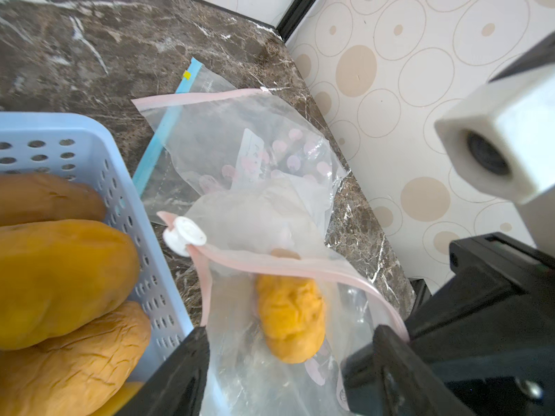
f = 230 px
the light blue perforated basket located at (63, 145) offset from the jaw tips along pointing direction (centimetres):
10
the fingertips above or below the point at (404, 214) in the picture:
below
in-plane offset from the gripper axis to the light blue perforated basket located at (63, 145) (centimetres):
16 left / 5 up
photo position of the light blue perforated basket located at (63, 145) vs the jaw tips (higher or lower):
higher
